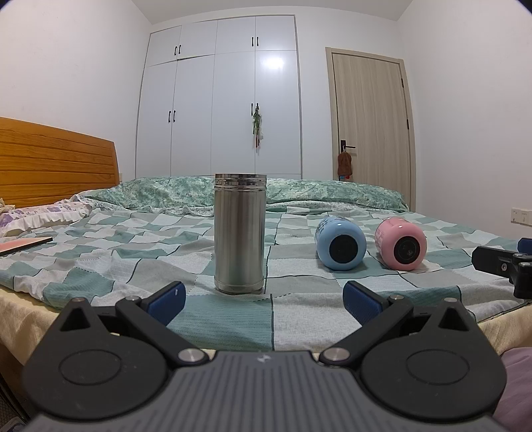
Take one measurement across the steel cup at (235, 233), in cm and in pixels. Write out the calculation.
Real size: about 5.9 cm
Edges: (213, 233), (264, 234)
Size in pixels = sqrt((264 - 213)^2 + (234 - 233)^2) = 51 px
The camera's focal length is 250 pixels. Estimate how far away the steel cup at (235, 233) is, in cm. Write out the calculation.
Depth = focal length * real size / size in pixels = 250 * 5.9 / 51 = 28.9 cm
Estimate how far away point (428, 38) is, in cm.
150.1
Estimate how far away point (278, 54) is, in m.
2.123
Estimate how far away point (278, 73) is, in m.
2.153
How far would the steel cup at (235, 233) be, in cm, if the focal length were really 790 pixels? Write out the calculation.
Depth = focal length * real size / size in pixels = 790 * 5.9 / 51 = 91.4 cm
